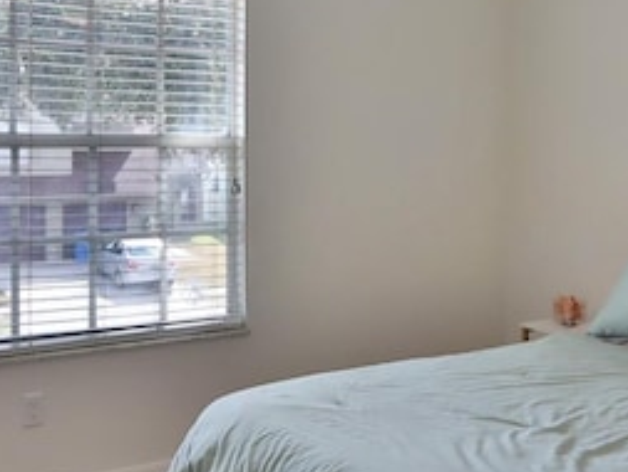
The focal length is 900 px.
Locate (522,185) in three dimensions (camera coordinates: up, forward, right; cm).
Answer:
(24, 429, 100)

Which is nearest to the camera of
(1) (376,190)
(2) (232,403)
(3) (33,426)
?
(2) (232,403)

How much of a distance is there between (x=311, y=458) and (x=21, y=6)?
2054 mm

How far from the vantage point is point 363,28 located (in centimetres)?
394

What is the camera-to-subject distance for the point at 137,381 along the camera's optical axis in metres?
3.52

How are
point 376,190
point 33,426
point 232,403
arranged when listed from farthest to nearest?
point 376,190, point 33,426, point 232,403

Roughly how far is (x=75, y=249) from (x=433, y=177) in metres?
1.69

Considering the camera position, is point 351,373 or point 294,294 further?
point 294,294

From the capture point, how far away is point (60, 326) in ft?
10.9

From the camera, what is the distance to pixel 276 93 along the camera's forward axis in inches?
147

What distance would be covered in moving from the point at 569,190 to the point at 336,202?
106 centimetres

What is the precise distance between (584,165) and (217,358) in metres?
1.81

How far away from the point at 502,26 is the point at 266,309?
180 cm

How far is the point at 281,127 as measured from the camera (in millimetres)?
3758

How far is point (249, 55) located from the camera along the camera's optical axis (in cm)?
367

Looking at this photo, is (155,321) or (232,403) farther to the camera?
(155,321)

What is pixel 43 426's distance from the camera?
3.34 meters

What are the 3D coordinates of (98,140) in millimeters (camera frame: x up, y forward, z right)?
(352, 3353, -798)

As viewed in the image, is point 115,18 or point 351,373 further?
point 115,18

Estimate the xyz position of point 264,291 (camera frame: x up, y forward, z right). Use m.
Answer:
(-0.23, 3.76, -0.21)

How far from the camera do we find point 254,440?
2138 millimetres

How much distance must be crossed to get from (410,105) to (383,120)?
17cm

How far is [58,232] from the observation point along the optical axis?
330 centimetres
